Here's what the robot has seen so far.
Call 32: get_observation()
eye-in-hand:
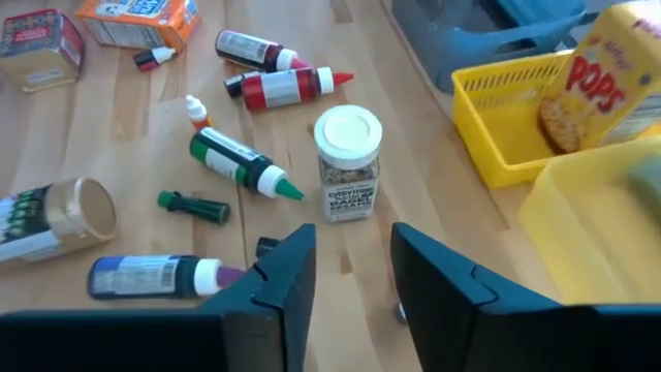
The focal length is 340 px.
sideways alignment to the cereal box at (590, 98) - Right 206 millimeters
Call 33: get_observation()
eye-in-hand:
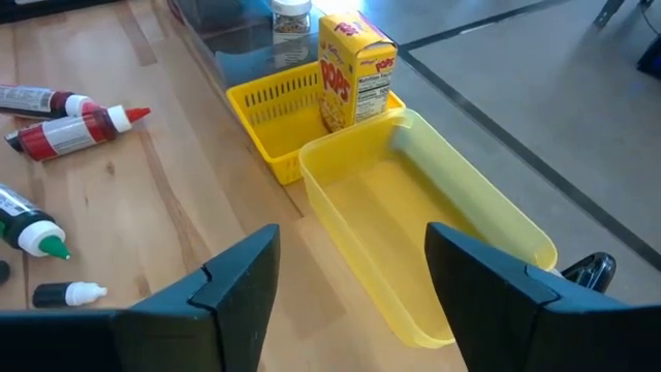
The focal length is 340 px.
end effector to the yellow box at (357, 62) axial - 198 millimeters
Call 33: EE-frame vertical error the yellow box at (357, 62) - Up 52 millimeters
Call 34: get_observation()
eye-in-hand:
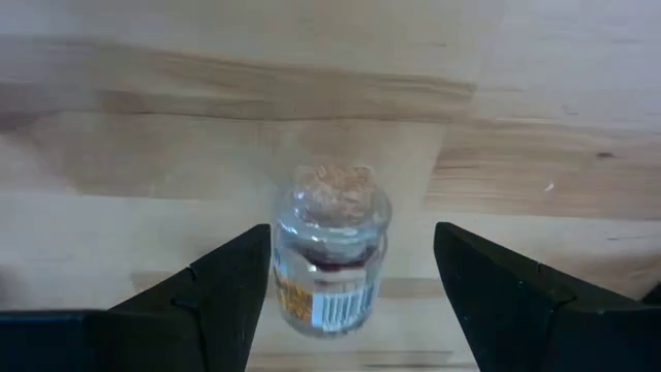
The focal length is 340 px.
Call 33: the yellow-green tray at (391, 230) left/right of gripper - Right
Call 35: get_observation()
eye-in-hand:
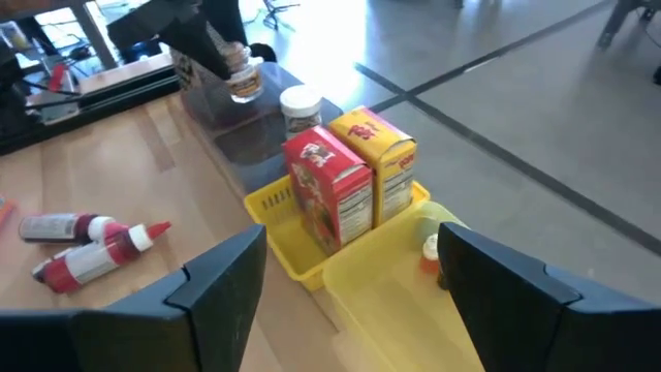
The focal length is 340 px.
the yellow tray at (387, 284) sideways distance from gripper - Right 46 millimeters
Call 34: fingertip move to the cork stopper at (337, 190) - Left 8 millimeters, then up 17 millimeters, then forward 2 millimeters
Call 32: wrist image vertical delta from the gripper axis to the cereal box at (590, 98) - Up 25 millimeters
